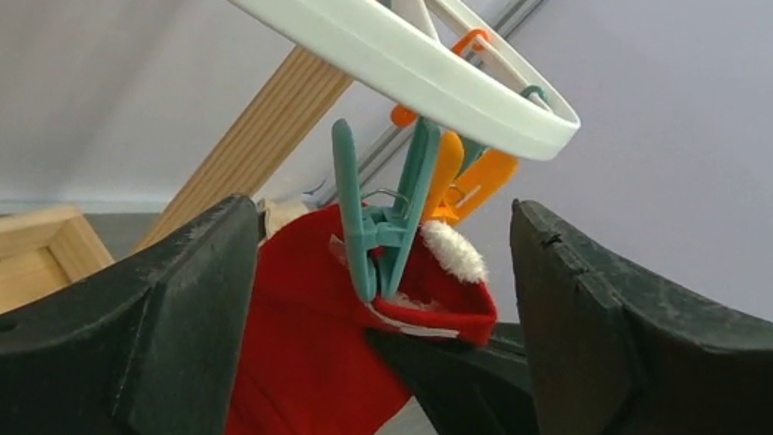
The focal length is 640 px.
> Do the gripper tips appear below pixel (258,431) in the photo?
No.
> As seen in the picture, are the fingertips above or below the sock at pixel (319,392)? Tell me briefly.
In the picture, the fingertips are above the sock at pixel (319,392).
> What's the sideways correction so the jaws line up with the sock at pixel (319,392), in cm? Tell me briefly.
Around 2.3 cm left.
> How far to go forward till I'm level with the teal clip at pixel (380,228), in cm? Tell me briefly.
1.5 cm or so.
